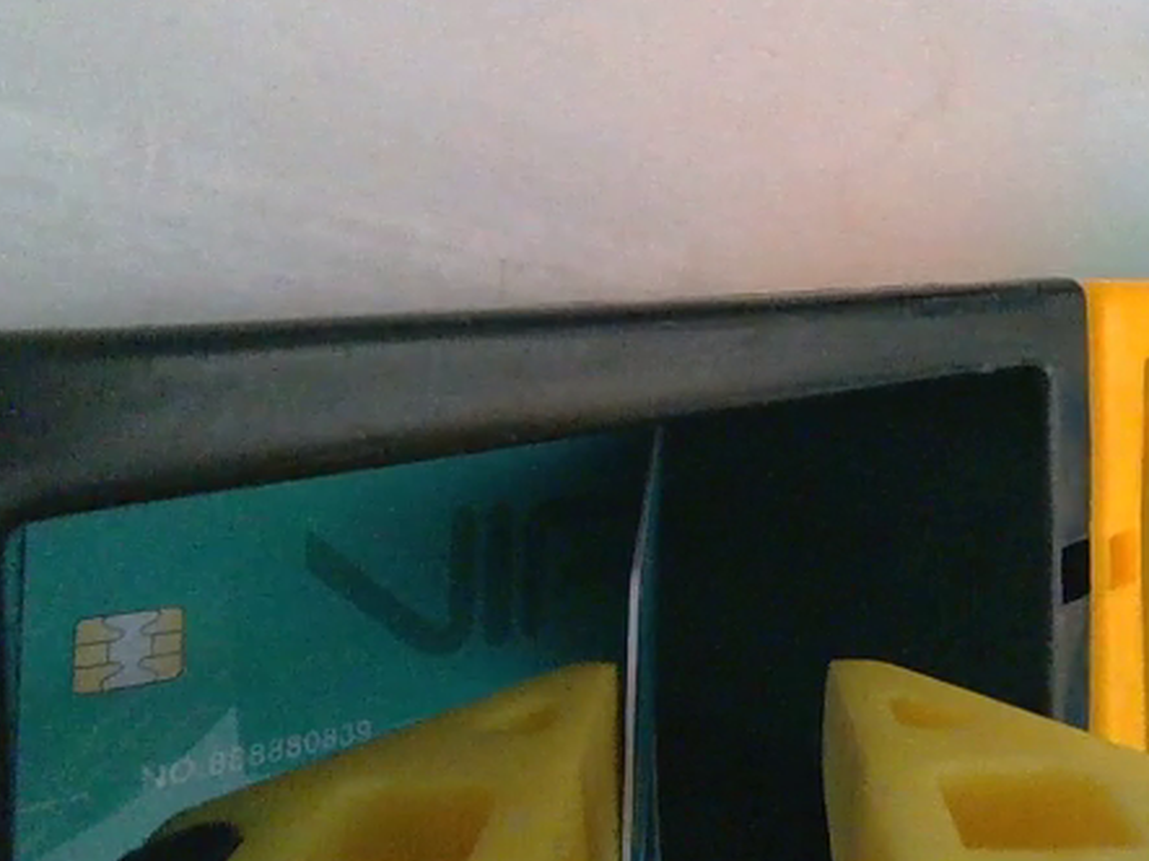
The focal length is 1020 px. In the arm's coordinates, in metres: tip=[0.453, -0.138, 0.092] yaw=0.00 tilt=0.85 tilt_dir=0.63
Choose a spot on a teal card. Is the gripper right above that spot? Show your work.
Teal card: at (206, 644)
Where the gripper would land: (427, 599)
Error right in the picture ≈ -0.027 m
Error up in the picture ≈ -0.002 m
Picture right, in the arm's axes = (cos(yaw), sin(yaw)) = (cos(0.00), sin(0.00)) = (1.000, 0.000)
Picture up, in the arm's axes = (-sin(yaw), cos(yaw)) = (0.000, 1.000)
Move = error right · picture right + error up · picture up = -0.027 · (1.000, 0.000) + (-0.002) · (0.000, 1.000) = (-0.027, -0.002) m
Goal = tip + move = (0.453, -0.138) + (-0.027, -0.002) = (0.426, -0.140) m
Length of the move = √((-0.027)² + (-0.002)²) = 0.027 m
Lined up (within 0.02 m)? 0.027 ≥ 0.02, so no
